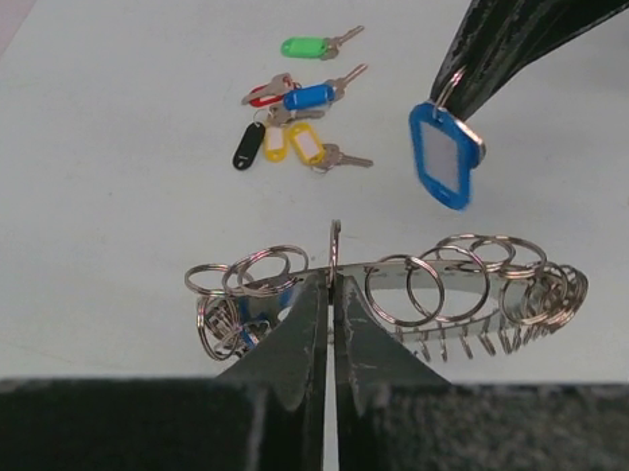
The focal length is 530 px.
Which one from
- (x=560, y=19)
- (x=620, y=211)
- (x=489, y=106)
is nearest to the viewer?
(x=560, y=19)

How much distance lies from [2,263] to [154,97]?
219 millimetres

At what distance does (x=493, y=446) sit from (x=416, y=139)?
0.137m

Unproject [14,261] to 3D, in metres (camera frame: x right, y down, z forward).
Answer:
(-0.288, 0.025, 0.514)

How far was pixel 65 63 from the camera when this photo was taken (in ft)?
1.960

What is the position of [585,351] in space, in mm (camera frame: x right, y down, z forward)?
(192, 82, 365)

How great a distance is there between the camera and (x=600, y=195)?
1.313 feet

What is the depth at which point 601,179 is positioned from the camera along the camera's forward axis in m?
0.405

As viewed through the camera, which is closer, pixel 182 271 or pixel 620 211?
pixel 620 211

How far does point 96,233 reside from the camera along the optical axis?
50.3 centimetres

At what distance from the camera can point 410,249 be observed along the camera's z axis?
421mm

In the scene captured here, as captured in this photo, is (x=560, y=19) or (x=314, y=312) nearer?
(x=314, y=312)

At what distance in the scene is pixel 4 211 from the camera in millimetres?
540

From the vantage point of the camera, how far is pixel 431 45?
1.598 ft

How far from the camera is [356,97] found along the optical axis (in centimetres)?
48.6

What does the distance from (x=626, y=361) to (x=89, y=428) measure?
404 mm

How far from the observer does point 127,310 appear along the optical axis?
1.525 feet

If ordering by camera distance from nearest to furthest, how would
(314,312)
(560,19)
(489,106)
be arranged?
(314,312) < (560,19) < (489,106)

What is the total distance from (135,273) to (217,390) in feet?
1.533

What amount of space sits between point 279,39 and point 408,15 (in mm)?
132

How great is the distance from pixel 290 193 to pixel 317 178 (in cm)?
2.7

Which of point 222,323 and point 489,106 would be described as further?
point 489,106

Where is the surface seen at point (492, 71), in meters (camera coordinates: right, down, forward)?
(0.047, -0.044, 0.137)
